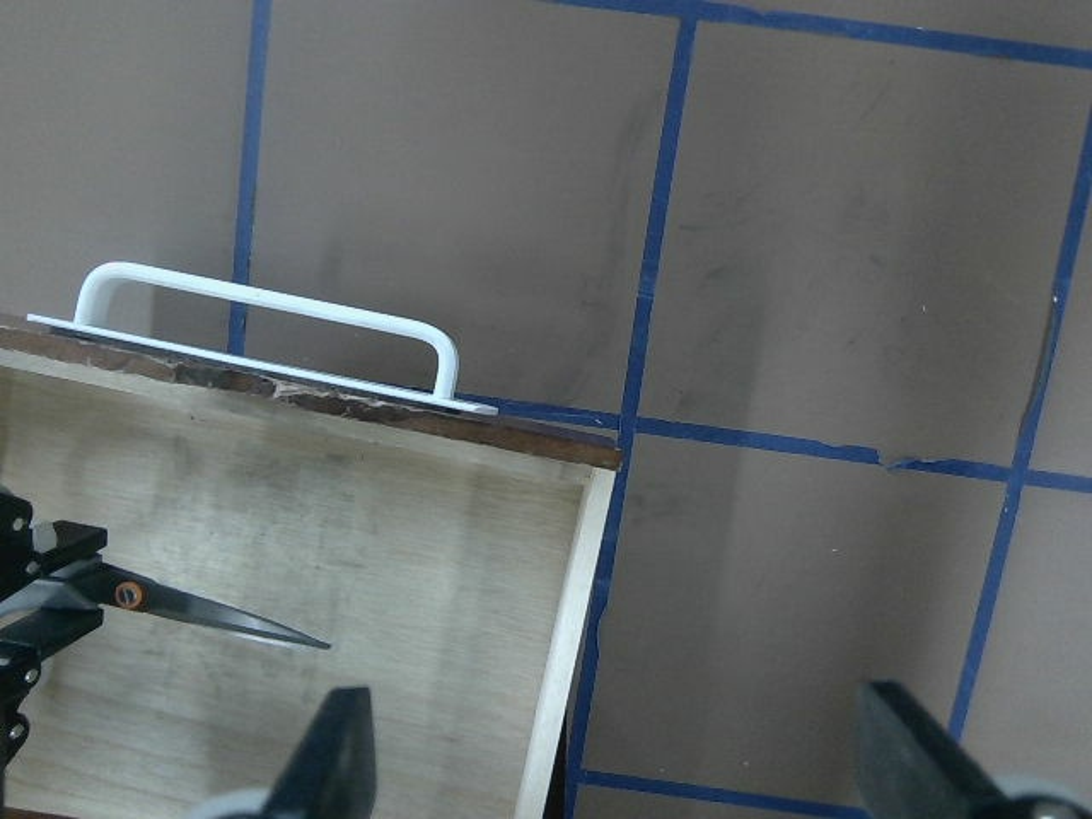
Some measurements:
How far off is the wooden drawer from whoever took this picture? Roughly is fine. ~376 mm
